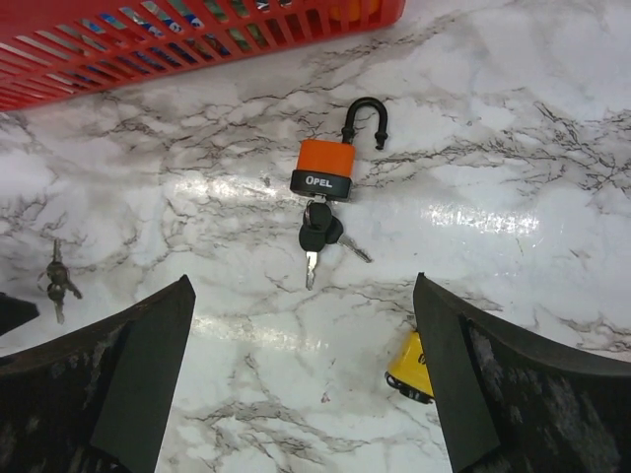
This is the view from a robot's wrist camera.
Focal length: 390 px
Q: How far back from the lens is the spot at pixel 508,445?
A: roughly 77 mm
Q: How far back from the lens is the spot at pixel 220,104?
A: roughly 332 mm
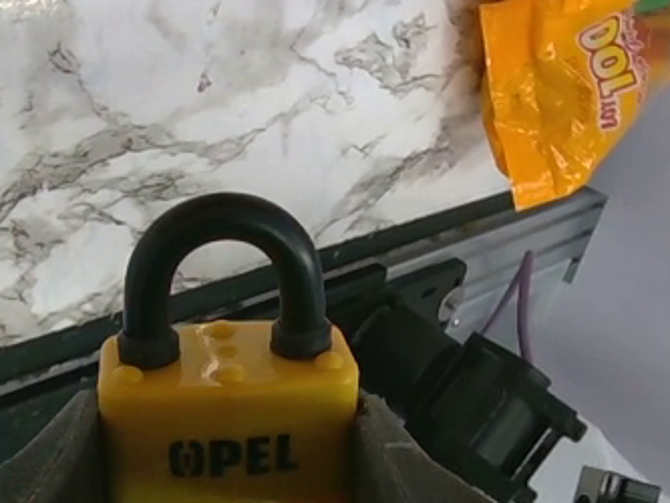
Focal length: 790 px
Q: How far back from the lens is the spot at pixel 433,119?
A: roughly 482 mm
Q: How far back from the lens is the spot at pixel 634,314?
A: roughly 734 mm
